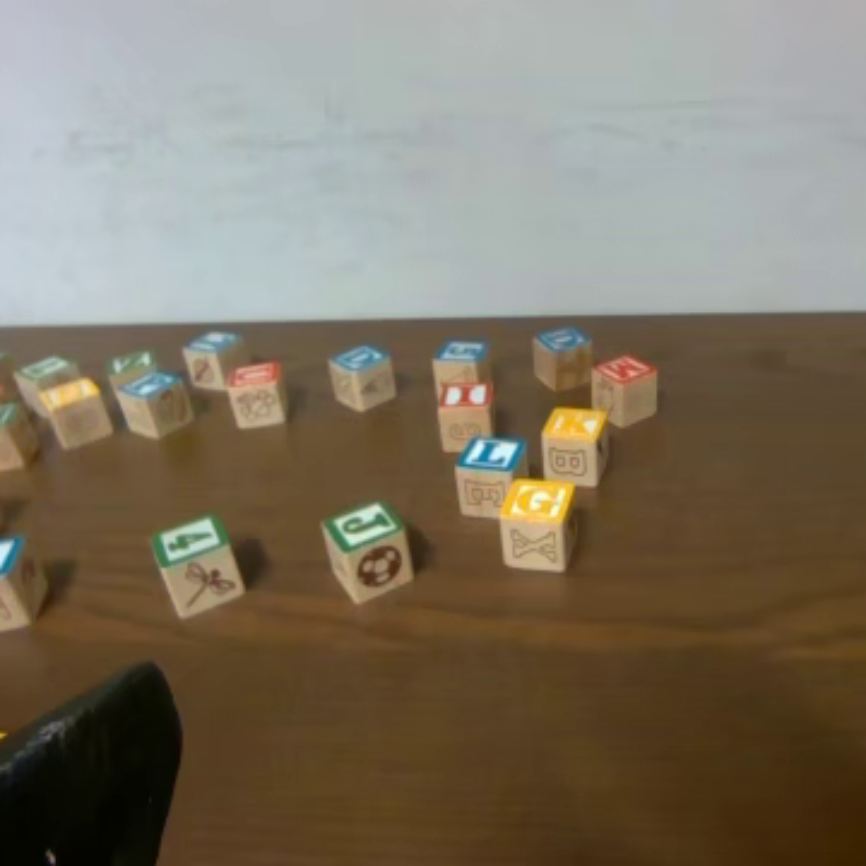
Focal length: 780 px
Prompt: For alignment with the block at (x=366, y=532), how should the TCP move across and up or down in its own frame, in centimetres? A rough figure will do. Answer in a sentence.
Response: The sideways and vertical offset from the gripper's axis to the block at (x=366, y=532) is 8 centimetres left and 12 centimetres down.

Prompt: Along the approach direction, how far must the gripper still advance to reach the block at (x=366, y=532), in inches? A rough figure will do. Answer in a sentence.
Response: Only counting the approach direction, the block at (x=366, y=532) is forward of the fingertip plane by 9 inches.

